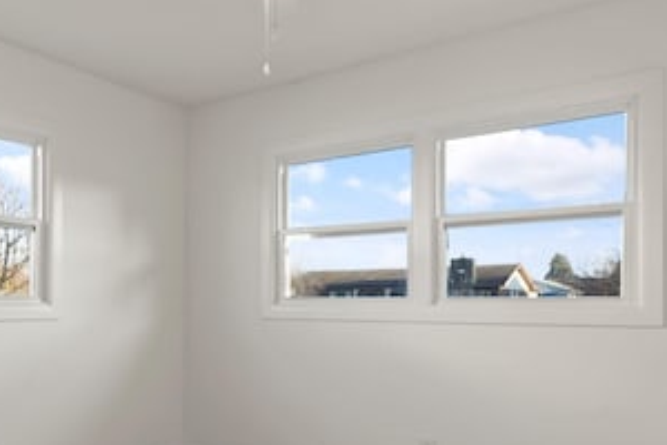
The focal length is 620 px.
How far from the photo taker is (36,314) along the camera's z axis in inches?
129

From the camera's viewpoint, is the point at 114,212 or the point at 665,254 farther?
the point at 114,212

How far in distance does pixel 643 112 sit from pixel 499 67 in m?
0.72

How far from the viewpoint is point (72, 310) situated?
3527 mm

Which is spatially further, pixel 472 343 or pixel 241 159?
pixel 241 159

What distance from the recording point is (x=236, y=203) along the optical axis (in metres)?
4.32

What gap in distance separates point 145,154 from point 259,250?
1.03 metres

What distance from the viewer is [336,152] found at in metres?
4.06

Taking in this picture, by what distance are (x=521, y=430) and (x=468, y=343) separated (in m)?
0.51

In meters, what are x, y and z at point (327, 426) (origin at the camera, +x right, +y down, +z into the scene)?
(-0.04, 1.27, 3.77)

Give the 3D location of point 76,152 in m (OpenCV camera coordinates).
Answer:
(-1.60, -0.43, 3.70)

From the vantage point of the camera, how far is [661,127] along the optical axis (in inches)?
126

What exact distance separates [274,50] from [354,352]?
5.98ft

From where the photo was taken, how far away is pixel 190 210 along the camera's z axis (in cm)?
451

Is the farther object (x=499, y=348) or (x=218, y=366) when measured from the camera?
(x=218, y=366)

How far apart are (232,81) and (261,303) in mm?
1468

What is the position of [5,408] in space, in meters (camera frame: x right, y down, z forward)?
(-1.80, 1.01, 3.04)

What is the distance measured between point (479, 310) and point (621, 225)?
2.48ft

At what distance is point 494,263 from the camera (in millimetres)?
3555

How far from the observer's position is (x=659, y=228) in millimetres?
3139

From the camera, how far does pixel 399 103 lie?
3835mm
